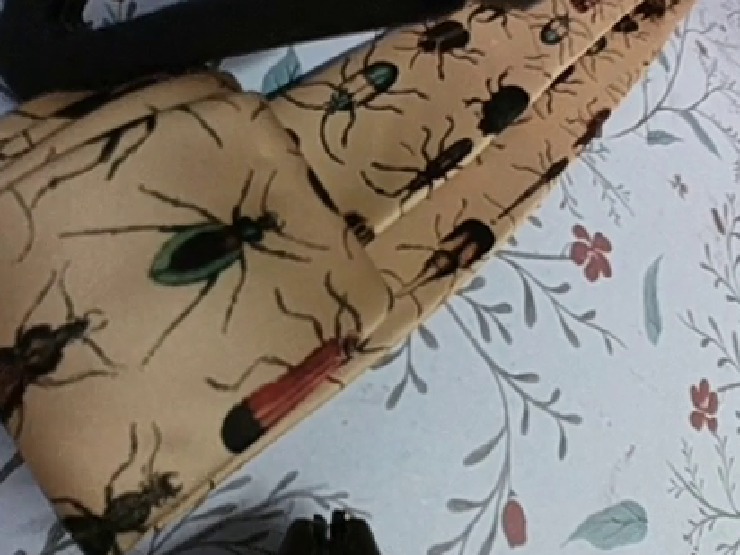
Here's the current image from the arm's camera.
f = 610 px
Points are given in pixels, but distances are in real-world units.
Prompt: Distance from the point at (246, 162) to the point at (15, 534)?
Response: 2.7 inches

Prompt: From where this photo was taken, how far away is the point at (484, 70)?
Response: 5.9 inches

Prompt: Estimate the distance from the camera to the point at (246, 162).
Response: 3.2 inches

Prompt: distance from camera to the point at (329, 221)?
Response: 3.5 inches

Prompt: Can you measure the point at (417, 406) to the point at (600, 471)?
Response: 2.2 inches

Prompt: What's the depth of the point at (419, 412) in this frame?
Response: 4.8 inches

Prompt: So how far is the point at (329, 221) from the point at (484, 70)?
Response: 3.3 inches

Prompt: Along the camera's depth axis, how much farther is the point at (600, 471) than the point at (15, 534)?
Response: 2.4 inches

